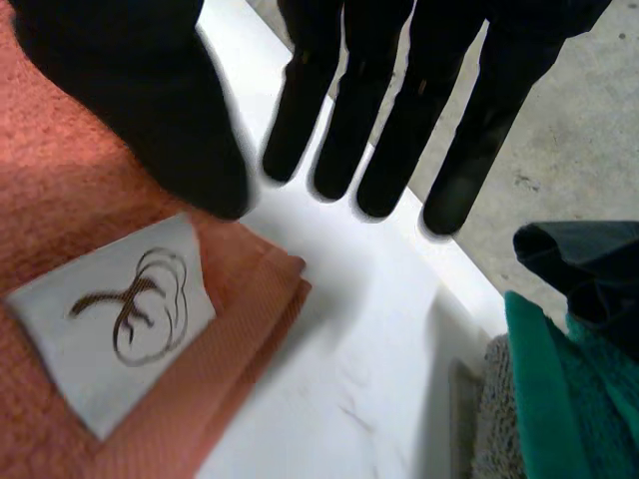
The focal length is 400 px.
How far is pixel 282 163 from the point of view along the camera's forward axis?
145 mm

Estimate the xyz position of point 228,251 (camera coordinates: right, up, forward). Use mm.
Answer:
(-36, -6, 161)

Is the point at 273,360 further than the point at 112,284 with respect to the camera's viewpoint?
Yes

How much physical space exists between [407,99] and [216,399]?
0.110 m

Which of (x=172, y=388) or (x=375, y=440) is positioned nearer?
(x=172, y=388)

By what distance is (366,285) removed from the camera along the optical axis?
0.232 m

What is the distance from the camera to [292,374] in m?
0.144

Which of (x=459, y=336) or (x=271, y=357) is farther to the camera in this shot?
(x=459, y=336)

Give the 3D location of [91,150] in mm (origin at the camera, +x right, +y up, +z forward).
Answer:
(-80, 31, 139)

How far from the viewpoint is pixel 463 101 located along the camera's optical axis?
1.527 ft

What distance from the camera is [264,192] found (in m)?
0.216

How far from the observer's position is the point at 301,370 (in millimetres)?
148

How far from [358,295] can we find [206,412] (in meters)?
0.120

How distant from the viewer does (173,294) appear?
0.128 m

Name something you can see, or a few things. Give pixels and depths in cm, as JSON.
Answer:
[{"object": "towel", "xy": [60, 200], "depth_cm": 12.0}, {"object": "green cloth", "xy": [569, 379], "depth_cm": 14.5}]

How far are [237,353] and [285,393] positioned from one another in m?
0.022

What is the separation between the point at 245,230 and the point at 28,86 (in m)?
0.095

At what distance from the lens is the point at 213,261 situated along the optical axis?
0.152 m
